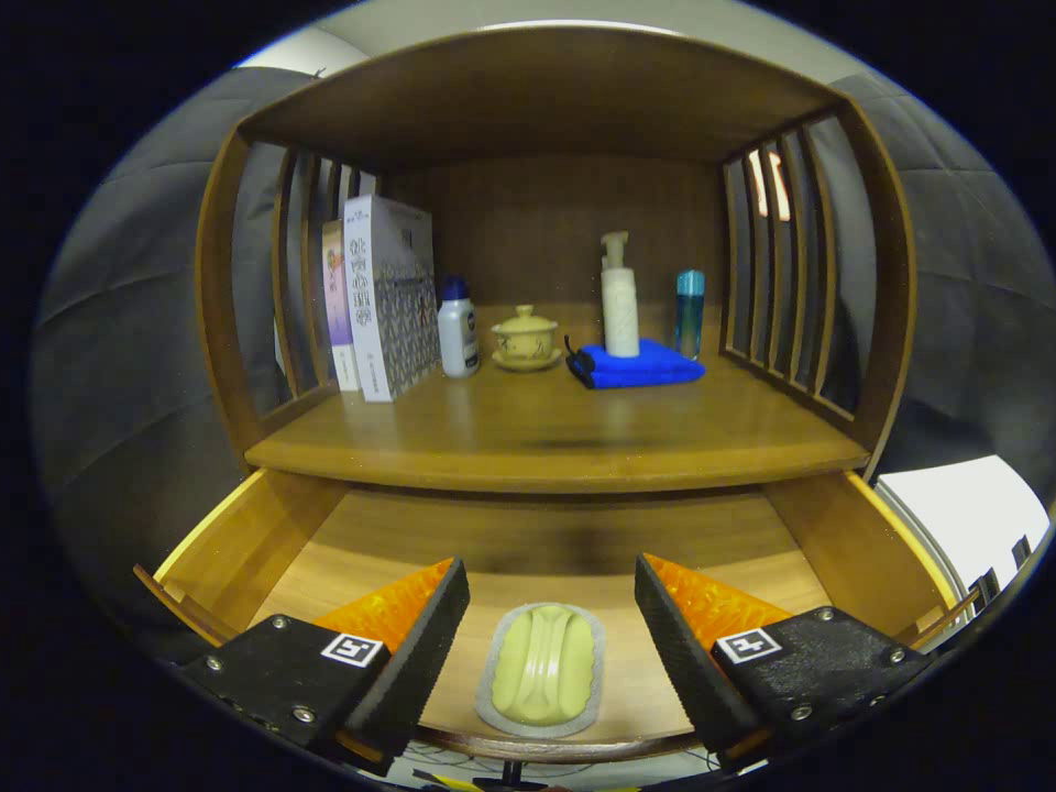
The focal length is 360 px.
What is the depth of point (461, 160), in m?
0.394
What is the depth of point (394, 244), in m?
0.317
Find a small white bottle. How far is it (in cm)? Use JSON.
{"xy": [458, 328], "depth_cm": 38.0}
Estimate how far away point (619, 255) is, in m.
0.401
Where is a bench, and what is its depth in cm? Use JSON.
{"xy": [554, 440], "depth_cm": 25.6}
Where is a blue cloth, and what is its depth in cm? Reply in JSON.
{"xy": [642, 364], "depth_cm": 36.7}
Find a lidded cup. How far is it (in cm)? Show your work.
Location: (525, 336)
Edge pixels: (495, 338), (554, 338)
Apparent size = 554 - 495 = 59 px
True size ≈ 6.8 cm
Depth = focal length · true size / apparent size = 360 · 6.8 / 59 = 41.5 cm
